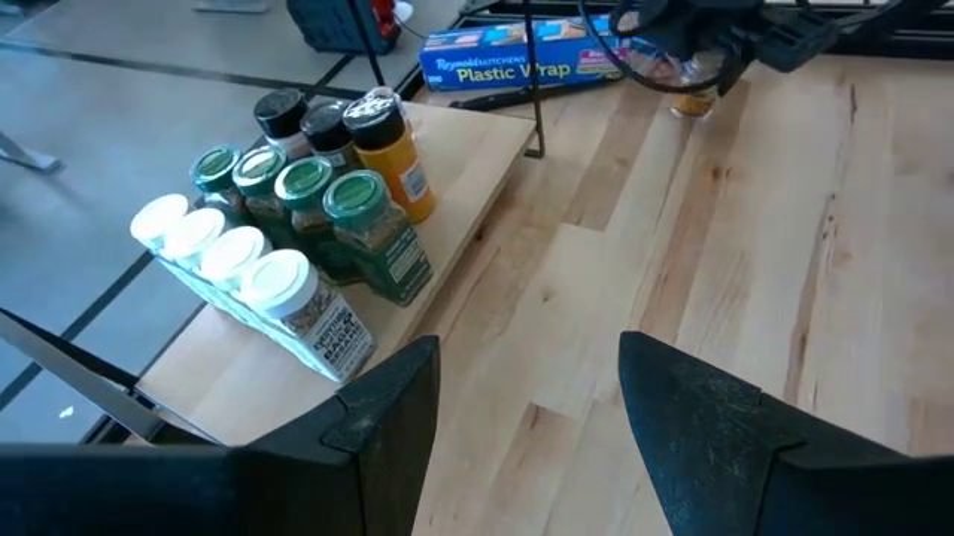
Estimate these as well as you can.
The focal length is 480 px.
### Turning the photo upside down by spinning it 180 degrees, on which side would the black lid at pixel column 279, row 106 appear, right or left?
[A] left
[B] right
[B] right

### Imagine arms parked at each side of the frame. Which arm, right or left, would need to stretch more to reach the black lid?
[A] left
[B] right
[B] right

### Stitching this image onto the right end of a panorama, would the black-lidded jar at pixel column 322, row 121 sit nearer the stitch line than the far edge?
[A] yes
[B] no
[A] yes

